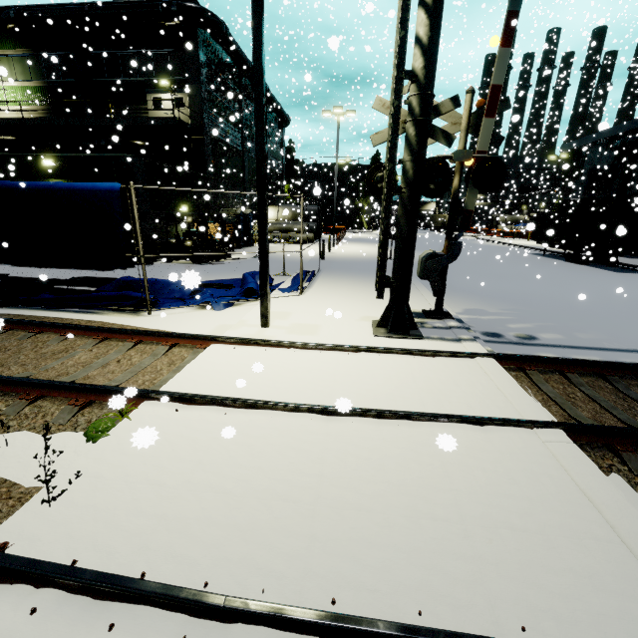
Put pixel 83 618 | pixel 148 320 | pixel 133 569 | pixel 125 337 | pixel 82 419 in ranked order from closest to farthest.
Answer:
pixel 83 618 < pixel 133 569 < pixel 82 419 < pixel 125 337 < pixel 148 320

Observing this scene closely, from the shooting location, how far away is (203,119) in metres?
21.5

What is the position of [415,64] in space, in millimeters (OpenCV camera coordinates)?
(1710, -4529, 5672)

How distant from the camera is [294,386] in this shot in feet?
15.7

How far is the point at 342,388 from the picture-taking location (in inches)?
187

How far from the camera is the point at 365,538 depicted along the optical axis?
2.54 m

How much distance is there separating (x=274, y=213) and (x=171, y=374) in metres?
32.9

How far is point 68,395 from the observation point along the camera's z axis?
14.4ft

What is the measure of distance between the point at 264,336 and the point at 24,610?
499 centimetres

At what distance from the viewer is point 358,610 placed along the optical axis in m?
2.07

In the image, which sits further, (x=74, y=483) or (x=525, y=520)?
(x=74, y=483)

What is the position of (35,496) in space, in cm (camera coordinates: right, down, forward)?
(-251, 157, 282)

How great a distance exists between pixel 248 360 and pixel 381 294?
3032 mm

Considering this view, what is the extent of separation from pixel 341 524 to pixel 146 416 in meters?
2.74

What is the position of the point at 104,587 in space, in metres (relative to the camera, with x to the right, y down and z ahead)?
(-1.39, 1.73, 2.06)

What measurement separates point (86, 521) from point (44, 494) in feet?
1.95

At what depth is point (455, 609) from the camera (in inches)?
82.9

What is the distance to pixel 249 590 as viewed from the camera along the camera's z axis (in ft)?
7.11

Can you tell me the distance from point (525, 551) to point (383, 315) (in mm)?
5118

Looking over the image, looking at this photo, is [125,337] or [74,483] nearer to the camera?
[74,483]

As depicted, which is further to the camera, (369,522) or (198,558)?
(369,522)

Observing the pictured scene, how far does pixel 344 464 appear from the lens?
3.31 metres

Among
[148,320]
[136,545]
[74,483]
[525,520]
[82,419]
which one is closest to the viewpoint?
[136,545]
